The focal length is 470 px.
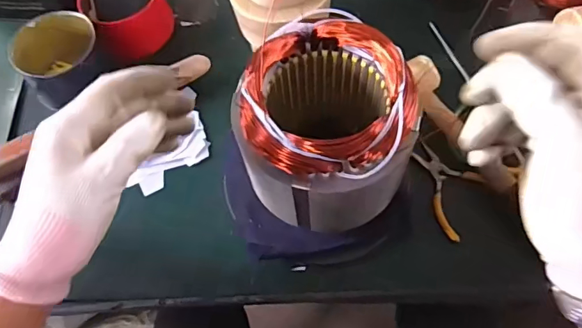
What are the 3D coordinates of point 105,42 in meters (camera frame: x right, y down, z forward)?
(-0.218, -0.142, 0.547)

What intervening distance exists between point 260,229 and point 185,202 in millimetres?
105

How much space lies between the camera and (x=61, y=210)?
28.2 cm

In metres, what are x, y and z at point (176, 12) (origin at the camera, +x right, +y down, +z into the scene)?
(-0.162, -0.213, 0.657)

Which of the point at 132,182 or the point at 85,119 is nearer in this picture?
the point at 85,119

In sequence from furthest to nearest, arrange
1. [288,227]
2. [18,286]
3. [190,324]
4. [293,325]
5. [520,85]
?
[293,325]
[190,324]
[288,227]
[18,286]
[520,85]

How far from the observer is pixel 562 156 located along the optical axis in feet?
0.75

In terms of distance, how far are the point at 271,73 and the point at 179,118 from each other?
0.10 metres

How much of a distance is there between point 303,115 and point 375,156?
0.15 meters

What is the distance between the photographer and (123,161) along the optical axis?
0.957ft

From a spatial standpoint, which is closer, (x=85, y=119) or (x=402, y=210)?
(x=85, y=119)

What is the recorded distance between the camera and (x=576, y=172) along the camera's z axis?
8.88 inches

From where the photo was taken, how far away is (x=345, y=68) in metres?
0.42

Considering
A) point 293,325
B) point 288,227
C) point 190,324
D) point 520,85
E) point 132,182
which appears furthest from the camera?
point 293,325

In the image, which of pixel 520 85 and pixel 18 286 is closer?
pixel 520 85

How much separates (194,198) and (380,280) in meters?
0.23

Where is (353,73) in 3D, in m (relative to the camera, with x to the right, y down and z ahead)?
(0.057, -0.082, 0.425)

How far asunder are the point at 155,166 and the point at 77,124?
242mm

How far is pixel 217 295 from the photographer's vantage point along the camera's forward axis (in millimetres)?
489

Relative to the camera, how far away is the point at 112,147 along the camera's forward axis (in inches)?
11.43

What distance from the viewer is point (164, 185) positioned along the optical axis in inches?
20.94

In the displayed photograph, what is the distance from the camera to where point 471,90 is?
26.4 centimetres

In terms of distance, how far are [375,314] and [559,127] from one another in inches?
40.82
